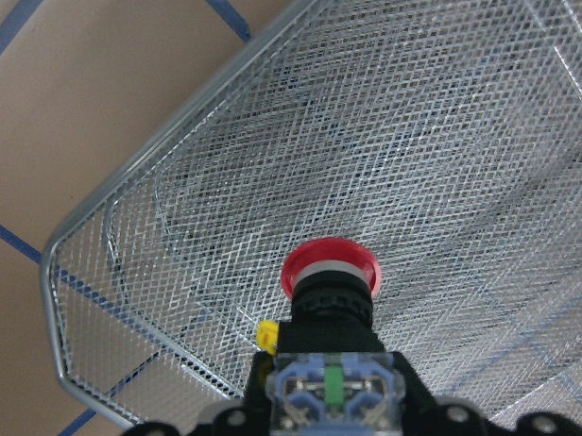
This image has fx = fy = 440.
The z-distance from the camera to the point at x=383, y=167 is 256 mm.
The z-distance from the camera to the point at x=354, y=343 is 150 mm.
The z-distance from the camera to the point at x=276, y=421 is 121 mm.
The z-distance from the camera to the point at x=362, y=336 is 154 mm.
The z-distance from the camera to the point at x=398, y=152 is 252 mm.
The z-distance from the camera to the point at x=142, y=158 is 185 mm.
